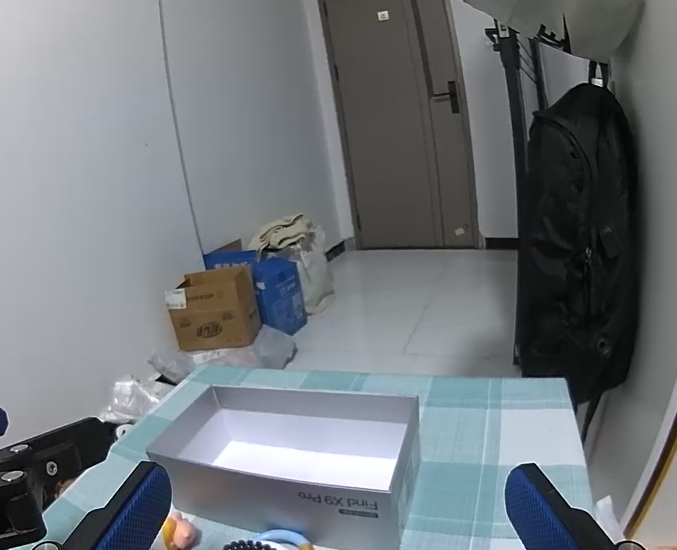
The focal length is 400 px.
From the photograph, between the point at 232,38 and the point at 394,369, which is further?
the point at 232,38

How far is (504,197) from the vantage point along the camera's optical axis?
7.505ft

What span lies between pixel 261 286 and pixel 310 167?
1183 mm

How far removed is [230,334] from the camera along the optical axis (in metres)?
1.217

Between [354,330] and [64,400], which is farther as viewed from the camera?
[354,330]

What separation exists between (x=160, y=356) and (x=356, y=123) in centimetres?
193.0

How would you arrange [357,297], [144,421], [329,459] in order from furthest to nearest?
[357,297]
[144,421]
[329,459]

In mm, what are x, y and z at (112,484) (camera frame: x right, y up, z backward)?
(-208, -180, -284)

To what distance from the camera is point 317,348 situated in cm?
143.1

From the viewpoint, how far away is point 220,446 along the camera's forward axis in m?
0.321

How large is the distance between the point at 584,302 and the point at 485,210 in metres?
2.071

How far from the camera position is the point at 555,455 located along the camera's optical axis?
25.3cm

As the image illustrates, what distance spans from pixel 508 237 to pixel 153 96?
207.5 cm

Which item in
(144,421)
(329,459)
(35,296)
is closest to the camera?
(329,459)

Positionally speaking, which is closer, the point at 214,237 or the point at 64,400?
the point at 64,400

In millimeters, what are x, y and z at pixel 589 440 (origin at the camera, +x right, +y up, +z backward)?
(472, -287, -593)

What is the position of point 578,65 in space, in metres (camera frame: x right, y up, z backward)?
(0.517, 0.496, -0.690)

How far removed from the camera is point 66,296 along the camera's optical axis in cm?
93.1

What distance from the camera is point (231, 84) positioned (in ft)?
5.330

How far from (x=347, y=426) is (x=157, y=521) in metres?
0.226

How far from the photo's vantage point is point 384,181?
2.564 metres

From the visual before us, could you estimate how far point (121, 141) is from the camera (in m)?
1.105

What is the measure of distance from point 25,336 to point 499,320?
156.5 cm
